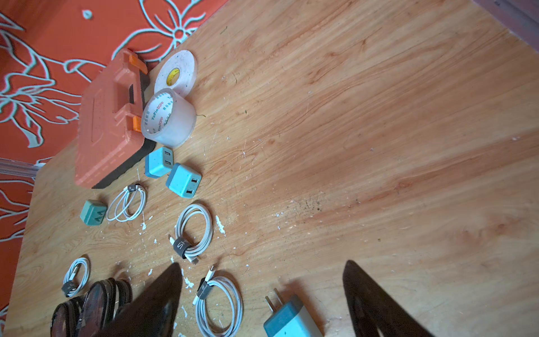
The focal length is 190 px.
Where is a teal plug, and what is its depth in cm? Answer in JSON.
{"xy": [92, 214], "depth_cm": 39.8}
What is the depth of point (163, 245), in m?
0.32
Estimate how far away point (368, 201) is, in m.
0.20
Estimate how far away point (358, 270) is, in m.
0.08
